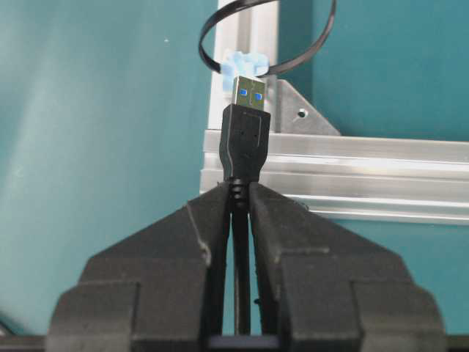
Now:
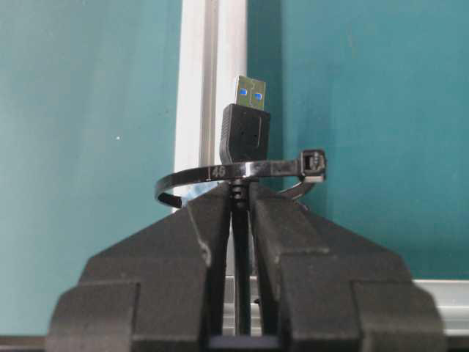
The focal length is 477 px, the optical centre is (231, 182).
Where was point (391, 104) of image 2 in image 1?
[412, 16]
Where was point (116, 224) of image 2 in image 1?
[162, 109]
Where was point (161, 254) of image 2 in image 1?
on the gripper
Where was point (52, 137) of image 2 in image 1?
[109, 40]
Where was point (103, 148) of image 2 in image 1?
[153, 49]
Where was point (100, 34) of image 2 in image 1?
out of view
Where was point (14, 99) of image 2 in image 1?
[78, 10]
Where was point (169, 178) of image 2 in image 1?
[212, 17]
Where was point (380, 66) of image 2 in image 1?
out of view
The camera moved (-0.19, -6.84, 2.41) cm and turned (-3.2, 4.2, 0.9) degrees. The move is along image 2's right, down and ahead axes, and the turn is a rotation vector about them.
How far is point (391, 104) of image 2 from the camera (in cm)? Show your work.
Same point in image 1: (412, 16)
Lens distortion: small
Without the rotation = (412, 16) rotated by (3.2, -4.2, -0.9) degrees = (374, -13)
Shift in y = -13 - 104 = -117 px
Pixels from centre = -13 - 182 = -195 px
Depth = (focal length · move down - pixels from centre · move ahead) / shift = (477 · (-6.84) - (-195) · 2.41) / (-117) = (-3262.68 - (-469.95)) / (-117) = -2792.73 / (-117) = 23.9 cm
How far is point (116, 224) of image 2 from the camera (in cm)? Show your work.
Same point in image 1: (162, 109)
Lens distortion: small
Without the rotation = (162, 109) rotated by (3.2, -4.2, -0.9) degrees = (124, 82)
Shift in y = 82 - 224 = -142 px
Pixels from centre = 82 - 182 = -100 px
Depth = (focal length · move down - pixels from centre · move ahead) / shift = (477 · (-6.84) - (-100) · 2.41) / (-142) = (-3262.68 - (-241)) / (-142) = -3021.68 / (-142) = 21.3 cm
